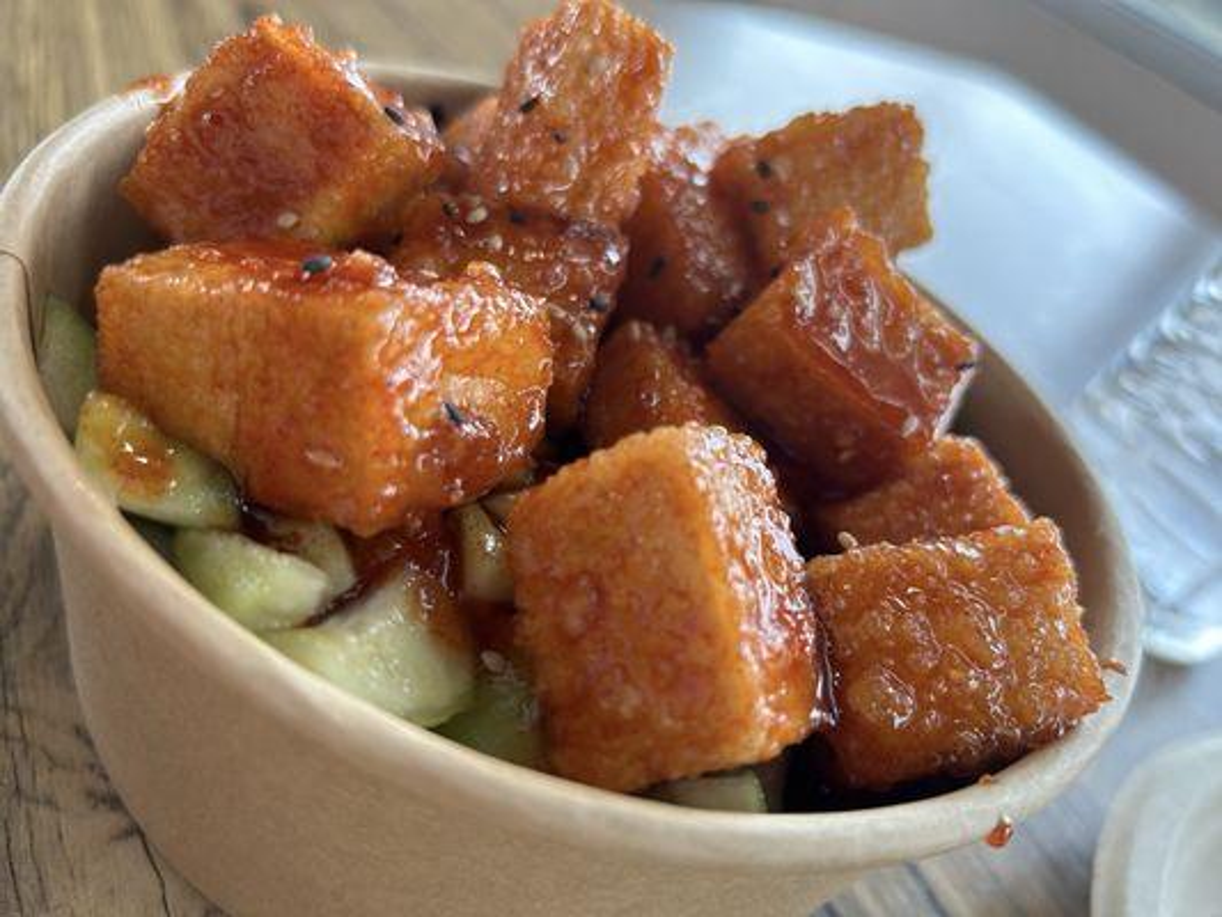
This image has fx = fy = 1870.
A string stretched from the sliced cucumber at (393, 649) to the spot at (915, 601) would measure 61 millimetres.
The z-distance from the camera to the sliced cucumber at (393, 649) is 201 millimetres.
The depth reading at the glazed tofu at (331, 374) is 194 millimetres.
